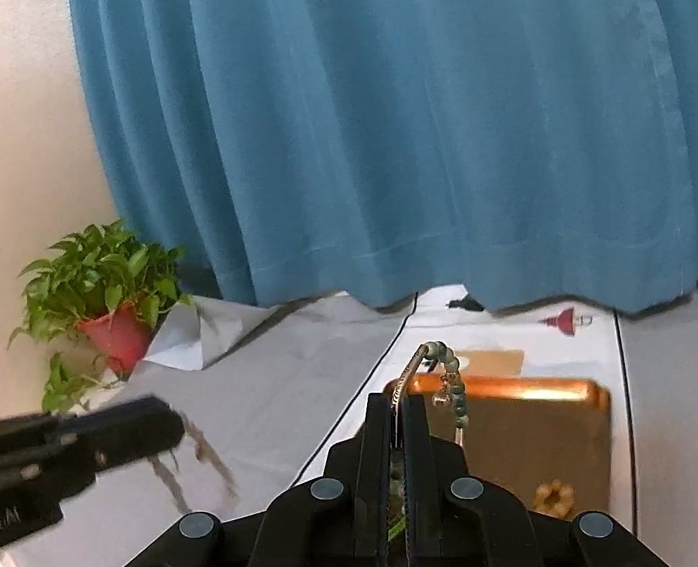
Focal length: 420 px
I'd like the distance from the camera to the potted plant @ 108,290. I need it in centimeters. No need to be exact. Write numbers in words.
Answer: Sixty-one centimetres
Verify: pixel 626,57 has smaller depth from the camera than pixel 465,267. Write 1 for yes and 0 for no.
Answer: 1
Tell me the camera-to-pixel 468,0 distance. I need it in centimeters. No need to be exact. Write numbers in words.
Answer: Forty-one centimetres
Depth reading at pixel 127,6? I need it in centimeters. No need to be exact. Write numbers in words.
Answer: Sixty-six centimetres
